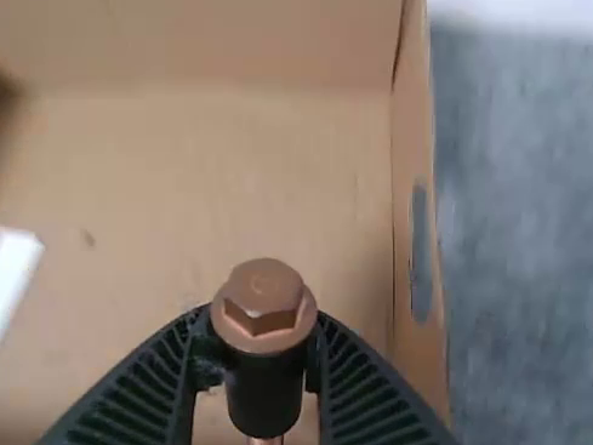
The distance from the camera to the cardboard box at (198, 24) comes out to twenty-one centimetres.
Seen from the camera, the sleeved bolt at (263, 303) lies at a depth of eleven centimetres.
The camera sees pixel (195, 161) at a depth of twenty-three centimetres.
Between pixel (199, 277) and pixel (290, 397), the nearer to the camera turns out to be pixel (290, 397).
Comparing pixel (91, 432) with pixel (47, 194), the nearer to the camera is pixel (91, 432).
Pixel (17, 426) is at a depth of nineteen centimetres.
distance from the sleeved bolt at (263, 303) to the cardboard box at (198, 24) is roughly fourteen centimetres
